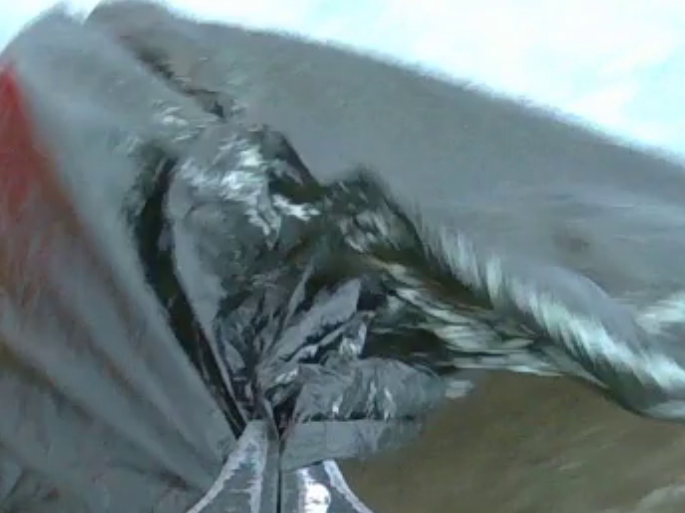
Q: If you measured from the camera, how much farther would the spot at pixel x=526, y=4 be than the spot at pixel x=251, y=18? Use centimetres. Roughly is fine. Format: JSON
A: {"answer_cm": 14}
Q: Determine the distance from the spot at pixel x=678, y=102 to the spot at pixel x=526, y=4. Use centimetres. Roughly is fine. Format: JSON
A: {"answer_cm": 16}
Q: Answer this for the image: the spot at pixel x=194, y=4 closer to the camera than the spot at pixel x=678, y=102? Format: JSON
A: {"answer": true}
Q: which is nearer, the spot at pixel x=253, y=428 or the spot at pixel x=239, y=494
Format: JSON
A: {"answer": "spot at pixel x=239, y=494"}
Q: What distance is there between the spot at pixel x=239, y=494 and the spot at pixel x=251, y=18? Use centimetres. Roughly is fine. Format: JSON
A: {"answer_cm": 43}
